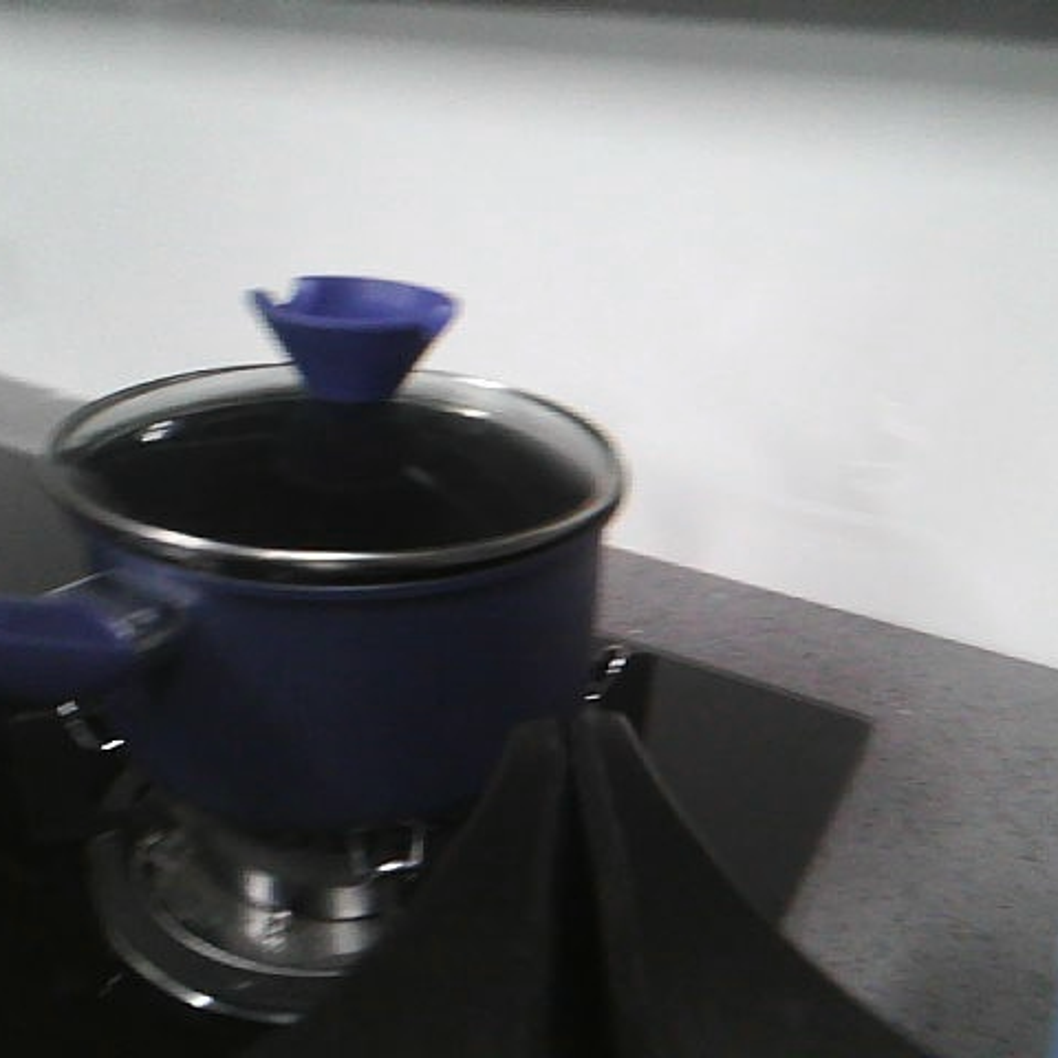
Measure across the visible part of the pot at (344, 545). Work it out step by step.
True span ≈ 17.3 cm
Edges: (97, 401), (455, 808)
Span in the image = sqrt((455 - 97)^2 + (808 - 401)^2) = 542 px
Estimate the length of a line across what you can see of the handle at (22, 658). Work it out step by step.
True span ≈ 2.3 cm
Edges: (19, 599), (25, 698)
Span in the image = sqrt((25 - 19)^2 + (698 - 599)^2) = 99 px
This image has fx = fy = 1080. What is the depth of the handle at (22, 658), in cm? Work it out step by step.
Depth = focal length * true span / span in the image = 1080 * 2.3 / 99 = 25.1 cm
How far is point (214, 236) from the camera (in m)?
0.690
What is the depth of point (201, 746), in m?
0.297
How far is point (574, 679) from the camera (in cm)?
34.1
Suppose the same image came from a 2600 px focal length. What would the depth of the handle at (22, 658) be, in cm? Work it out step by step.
Depth = focal length * true span / span in the image = 2600 * 2.3 / 99 = 60.4 cm
